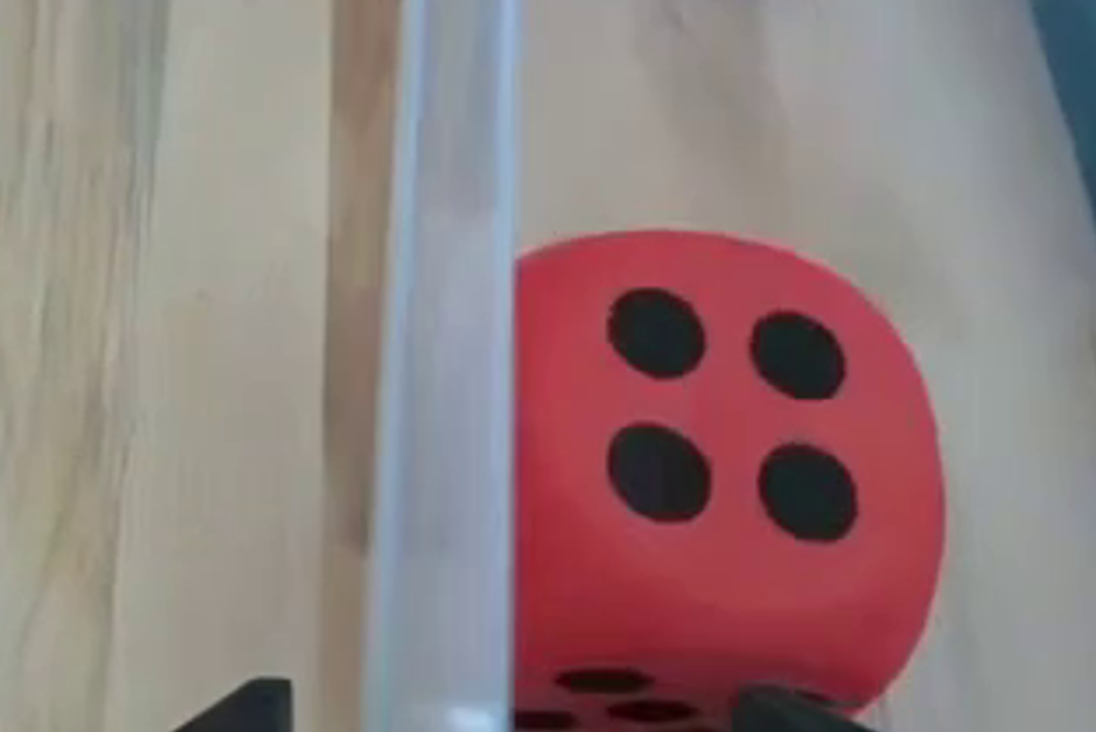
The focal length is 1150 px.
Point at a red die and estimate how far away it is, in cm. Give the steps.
Position in the image: (719, 471)
Edge pixels: (516, 488), (943, 488)
Size in the image = 943 - 516 = 427 px
Actual size ≈ 7.0 cm
Depth = focal length × actual size / size in the image = 1150 × 7.0 / 427 = 18.9 cm
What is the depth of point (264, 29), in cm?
31.1
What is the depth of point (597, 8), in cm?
33.4
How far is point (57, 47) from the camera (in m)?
0.30
